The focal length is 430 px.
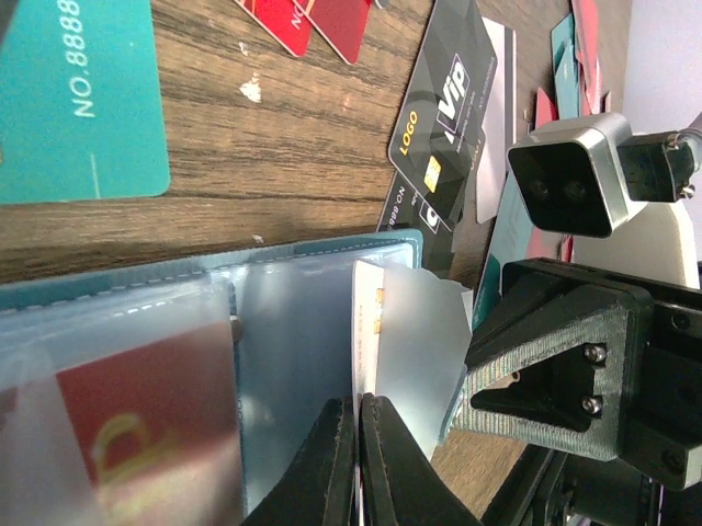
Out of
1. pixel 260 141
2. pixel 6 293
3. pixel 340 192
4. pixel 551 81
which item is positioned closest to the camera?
pixel 6 293

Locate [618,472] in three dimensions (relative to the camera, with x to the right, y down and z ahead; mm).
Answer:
(233, 183, 376)

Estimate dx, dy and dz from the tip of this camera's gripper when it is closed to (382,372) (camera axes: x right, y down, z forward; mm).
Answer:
(7, -7, 20)

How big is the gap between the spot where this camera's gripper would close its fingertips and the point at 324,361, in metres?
0.017

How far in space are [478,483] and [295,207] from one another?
202 mm

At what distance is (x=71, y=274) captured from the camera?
64 millimetres

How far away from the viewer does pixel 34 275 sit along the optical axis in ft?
0.198

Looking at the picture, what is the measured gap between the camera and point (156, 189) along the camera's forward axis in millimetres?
73

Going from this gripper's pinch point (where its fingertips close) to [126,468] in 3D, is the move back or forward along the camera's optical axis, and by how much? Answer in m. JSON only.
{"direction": "back", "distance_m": 0.026}

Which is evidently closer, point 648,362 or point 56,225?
point 56,225

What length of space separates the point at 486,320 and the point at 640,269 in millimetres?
68

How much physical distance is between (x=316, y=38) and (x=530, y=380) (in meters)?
0.156

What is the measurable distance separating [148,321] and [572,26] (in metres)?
0.346

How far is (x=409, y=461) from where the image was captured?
0.208ft

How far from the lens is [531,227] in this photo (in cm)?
26.0

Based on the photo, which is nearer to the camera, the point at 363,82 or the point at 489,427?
the point at 363,82

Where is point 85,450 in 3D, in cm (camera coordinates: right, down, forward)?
(-4.1, 2.8, 6.4)

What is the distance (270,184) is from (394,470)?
0.204ft

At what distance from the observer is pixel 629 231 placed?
17.5 cm

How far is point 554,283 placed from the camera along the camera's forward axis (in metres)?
0.180

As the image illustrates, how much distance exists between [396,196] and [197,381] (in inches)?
3.28

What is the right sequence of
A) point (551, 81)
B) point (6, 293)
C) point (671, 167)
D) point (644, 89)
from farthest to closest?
point (644, 89) > point (551, 81) > point (671, 167) > point (6, 293)

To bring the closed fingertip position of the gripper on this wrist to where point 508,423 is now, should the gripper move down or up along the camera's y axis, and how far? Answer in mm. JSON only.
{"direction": "down", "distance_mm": 22}

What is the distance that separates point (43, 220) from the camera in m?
0.061

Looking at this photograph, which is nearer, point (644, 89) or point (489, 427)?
point (489, 427)

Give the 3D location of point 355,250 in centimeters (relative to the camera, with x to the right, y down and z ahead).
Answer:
(0.0, -0.4, 11.4)

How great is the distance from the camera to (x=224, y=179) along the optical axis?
84mm
